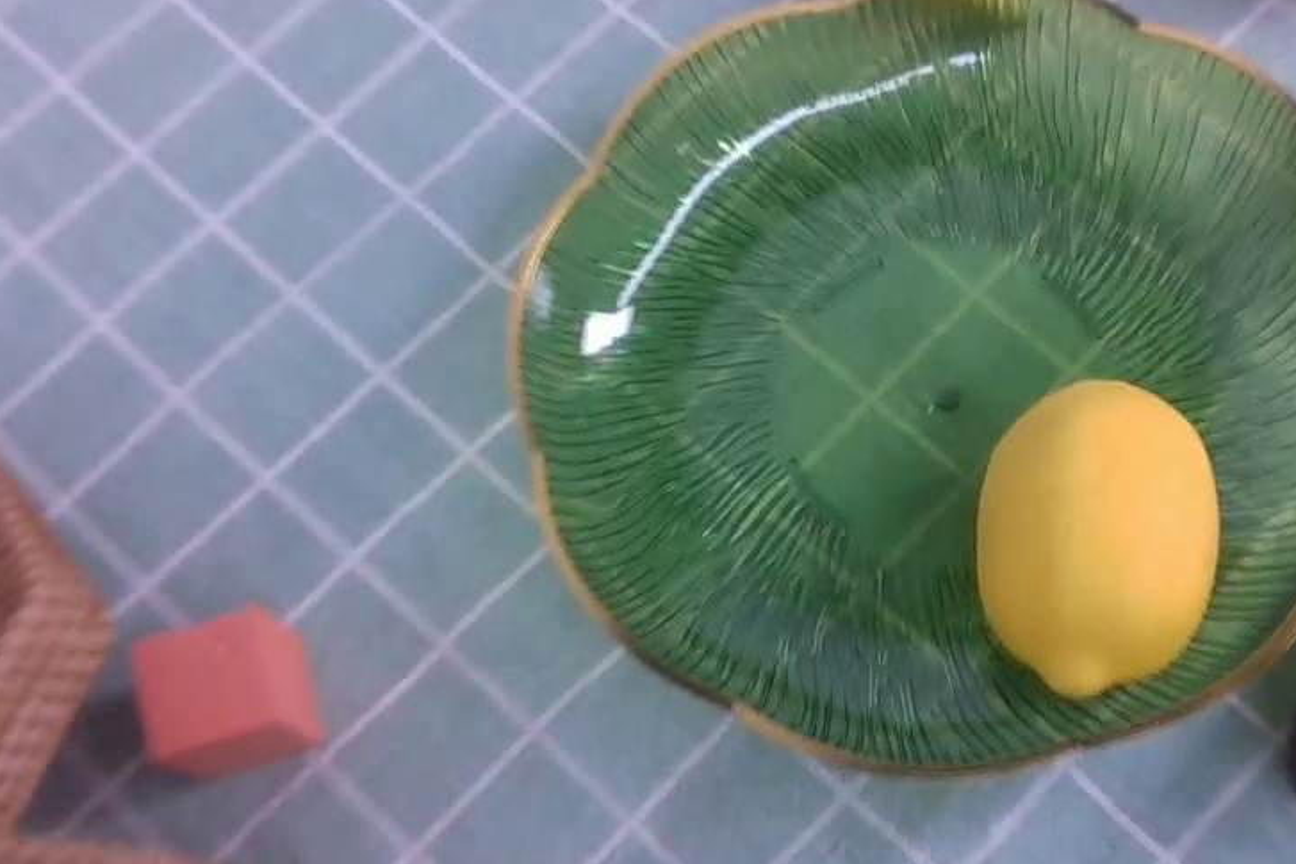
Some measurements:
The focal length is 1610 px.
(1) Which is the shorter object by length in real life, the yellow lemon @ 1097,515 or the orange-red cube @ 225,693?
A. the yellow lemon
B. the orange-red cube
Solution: B
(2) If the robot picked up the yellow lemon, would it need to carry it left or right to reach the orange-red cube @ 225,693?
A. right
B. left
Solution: B
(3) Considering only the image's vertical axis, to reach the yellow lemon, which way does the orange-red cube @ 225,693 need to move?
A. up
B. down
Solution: A
